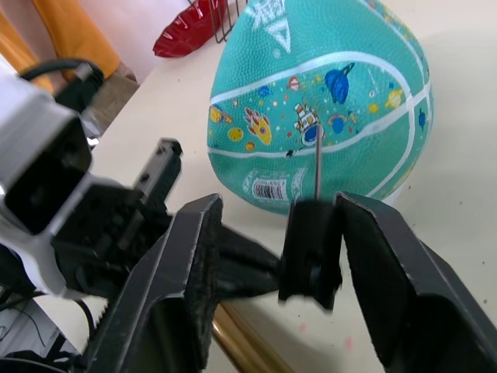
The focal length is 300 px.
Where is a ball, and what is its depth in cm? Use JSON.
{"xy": [326, 92], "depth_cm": 18.8}
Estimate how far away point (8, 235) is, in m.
0.137
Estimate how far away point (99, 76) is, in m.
0.146
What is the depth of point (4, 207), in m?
0.117
